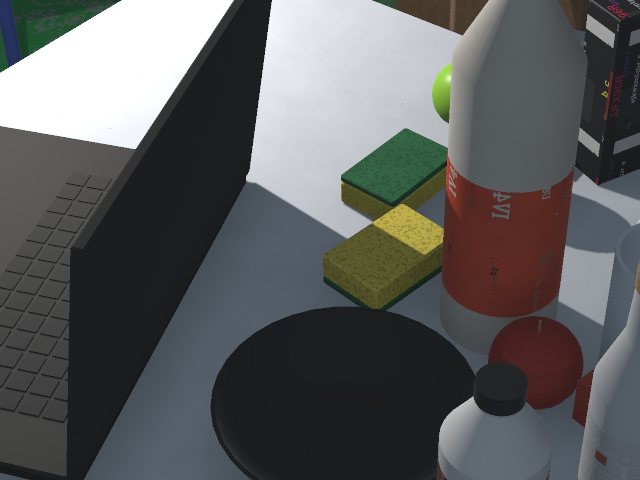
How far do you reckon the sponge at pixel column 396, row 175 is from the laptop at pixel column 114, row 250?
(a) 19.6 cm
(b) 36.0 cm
(b) 36.0 cm
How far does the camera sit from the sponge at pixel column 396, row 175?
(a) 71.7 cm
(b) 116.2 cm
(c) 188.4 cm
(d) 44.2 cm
(b) 116.2 cm
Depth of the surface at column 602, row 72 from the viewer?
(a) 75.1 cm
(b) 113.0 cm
(b) 113.0 cm
